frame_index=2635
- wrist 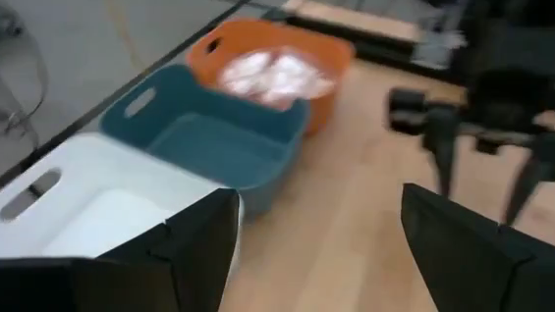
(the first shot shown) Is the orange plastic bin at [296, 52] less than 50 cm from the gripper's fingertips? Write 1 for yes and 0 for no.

1

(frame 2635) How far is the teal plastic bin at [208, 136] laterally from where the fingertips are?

12 cm to the left

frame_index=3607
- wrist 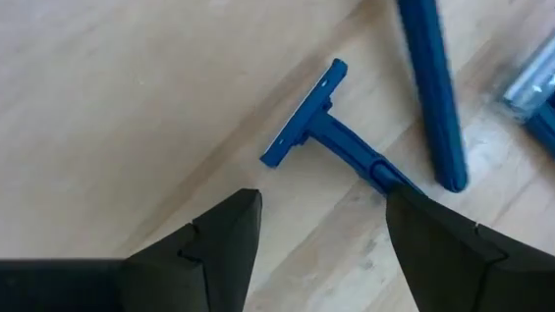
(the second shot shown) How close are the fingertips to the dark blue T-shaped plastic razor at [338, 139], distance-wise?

3 cm

